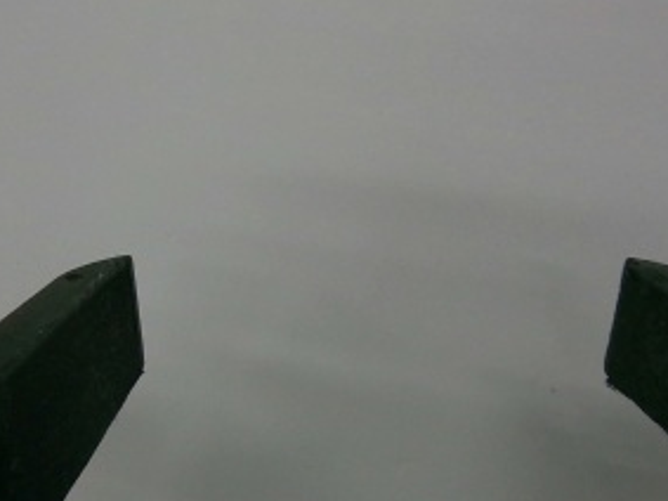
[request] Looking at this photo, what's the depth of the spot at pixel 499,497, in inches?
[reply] Approx. 4 in
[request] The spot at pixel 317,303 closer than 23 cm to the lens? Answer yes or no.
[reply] Yes
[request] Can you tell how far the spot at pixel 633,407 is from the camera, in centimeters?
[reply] Approx. 11 cm
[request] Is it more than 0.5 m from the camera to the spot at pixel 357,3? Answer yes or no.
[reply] No
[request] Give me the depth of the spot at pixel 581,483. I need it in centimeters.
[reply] Approx. 10 cm
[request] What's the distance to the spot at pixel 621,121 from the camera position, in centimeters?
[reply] Approx. 17 cm
